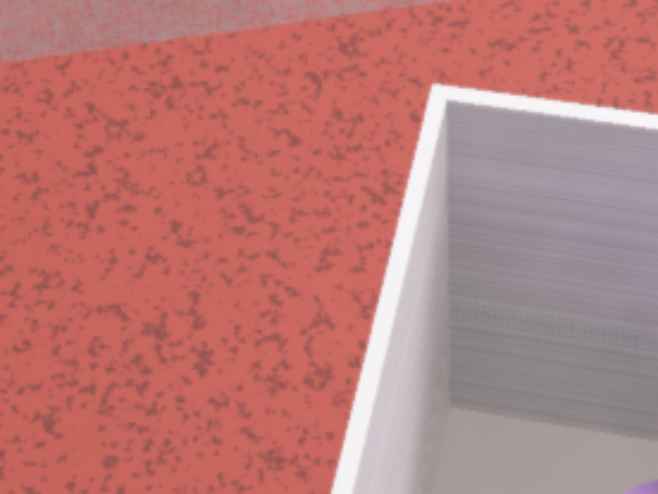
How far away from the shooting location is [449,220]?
0.564 meters

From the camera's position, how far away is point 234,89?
74.4cm

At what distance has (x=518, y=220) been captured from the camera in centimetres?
55.6

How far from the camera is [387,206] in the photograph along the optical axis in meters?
0.708

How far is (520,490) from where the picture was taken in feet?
2.083

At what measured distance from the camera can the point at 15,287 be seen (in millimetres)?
697

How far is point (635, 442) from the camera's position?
2.108ft
